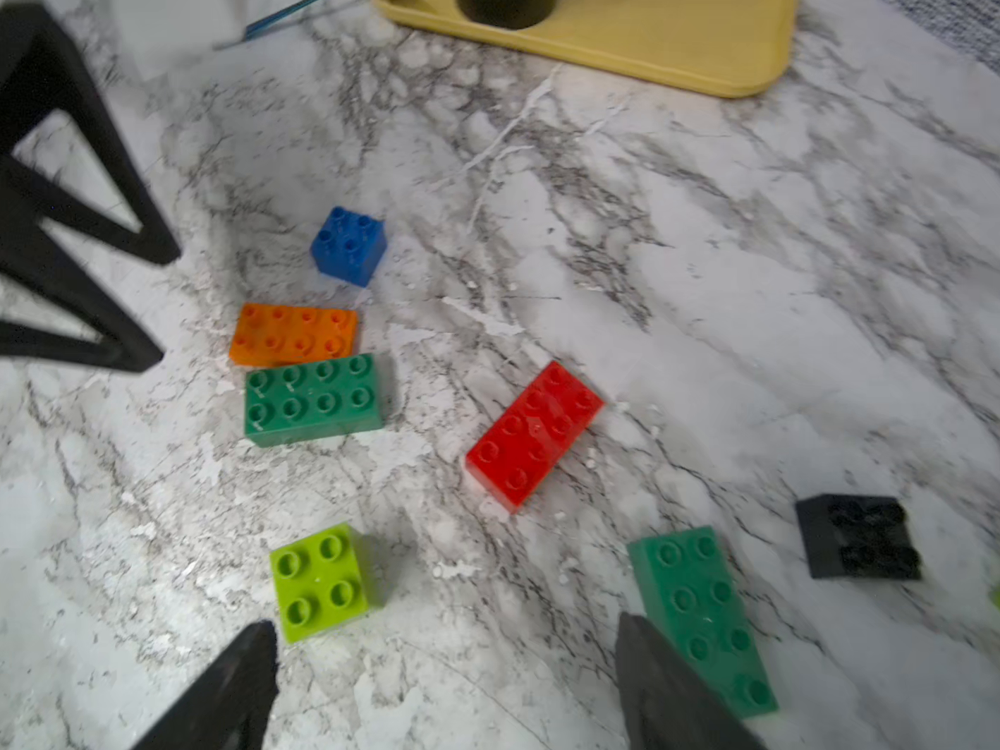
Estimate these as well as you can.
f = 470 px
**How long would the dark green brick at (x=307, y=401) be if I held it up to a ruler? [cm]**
Approximately 6.3 centimeters.

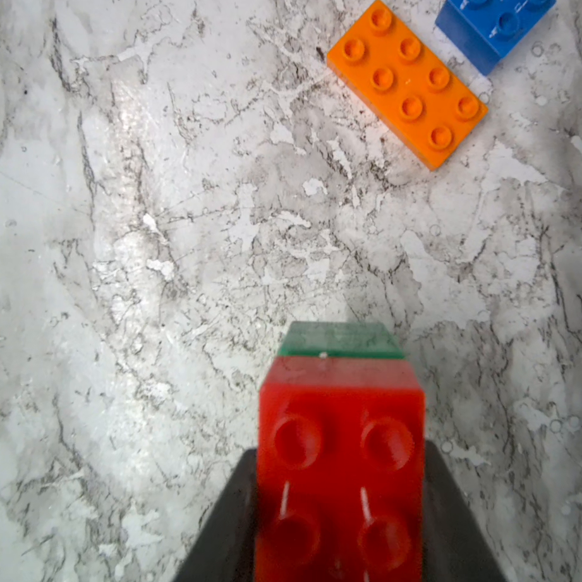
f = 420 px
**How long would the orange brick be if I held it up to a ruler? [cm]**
Approximately 6.3 centimeters.

